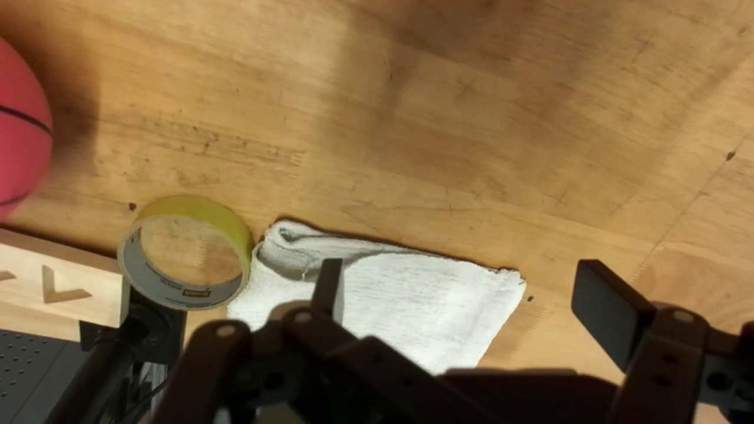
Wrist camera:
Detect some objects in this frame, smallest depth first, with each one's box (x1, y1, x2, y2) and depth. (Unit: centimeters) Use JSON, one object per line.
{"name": "red ball", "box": [0, 39, 52, 220], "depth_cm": 20.7}
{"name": "light wooden board", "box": [0, 0, 754, 380], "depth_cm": 26.9}
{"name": "light wooden board", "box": [0, 229, 130, 327], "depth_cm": 29.0}
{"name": "yellow tape roll", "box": [117, 196, 253, 310], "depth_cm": 30.9}
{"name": "light wooden board", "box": [0, 302, 80, 342], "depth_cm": 33.8}
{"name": "white cloth", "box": [228, 221, 525, 374], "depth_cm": 33.8}

